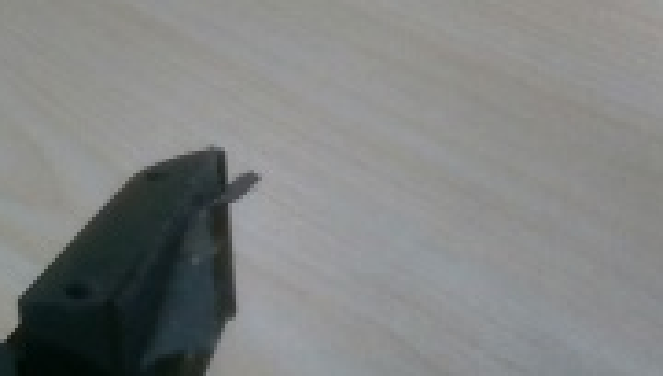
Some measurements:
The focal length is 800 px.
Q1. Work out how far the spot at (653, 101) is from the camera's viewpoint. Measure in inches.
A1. 6.2 in

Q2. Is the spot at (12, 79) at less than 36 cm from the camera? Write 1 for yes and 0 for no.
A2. 1

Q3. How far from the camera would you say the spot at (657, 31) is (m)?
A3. 0.166 m

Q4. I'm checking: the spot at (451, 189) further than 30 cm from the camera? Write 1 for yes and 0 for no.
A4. 0

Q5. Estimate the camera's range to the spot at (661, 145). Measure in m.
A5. 0.150 m

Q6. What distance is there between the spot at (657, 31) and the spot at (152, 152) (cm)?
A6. 11.0 cm

